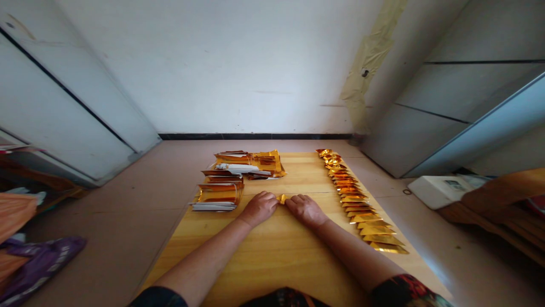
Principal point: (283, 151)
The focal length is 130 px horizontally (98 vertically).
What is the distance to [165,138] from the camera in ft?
5.30

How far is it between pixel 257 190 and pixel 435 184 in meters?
1.32

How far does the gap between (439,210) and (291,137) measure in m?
1.58

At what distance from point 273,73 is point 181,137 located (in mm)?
1434

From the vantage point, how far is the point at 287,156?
0.68 meters

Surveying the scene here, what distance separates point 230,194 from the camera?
0.44 m

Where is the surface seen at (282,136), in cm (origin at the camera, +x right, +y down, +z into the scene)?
(-0.7, -26.7, 179.1)

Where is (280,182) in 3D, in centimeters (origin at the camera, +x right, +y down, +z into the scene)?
(-1.0, 15.4, 51.3)

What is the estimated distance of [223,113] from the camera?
58.15 inches

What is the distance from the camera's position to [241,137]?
171.7 cm

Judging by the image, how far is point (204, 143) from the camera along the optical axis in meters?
1.69

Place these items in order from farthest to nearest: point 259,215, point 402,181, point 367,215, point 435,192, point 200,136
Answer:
1. point 200,136
2. point 402,181
3. point 435,192
4. point 367,215
5. point 259,215

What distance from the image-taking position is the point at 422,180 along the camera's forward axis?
105.8 centimetres

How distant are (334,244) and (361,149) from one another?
1617mm

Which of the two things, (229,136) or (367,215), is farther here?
(229,136)

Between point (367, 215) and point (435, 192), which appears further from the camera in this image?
point (435, 192)

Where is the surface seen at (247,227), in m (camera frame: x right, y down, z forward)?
(-0.086, 0.242, 0.322)

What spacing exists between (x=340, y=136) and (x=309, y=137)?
418 millimetres

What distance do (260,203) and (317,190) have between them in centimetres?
21.8

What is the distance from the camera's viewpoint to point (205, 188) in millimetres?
433

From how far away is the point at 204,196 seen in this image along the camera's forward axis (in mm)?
426

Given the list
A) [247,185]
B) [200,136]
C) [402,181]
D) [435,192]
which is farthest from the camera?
[200,136]
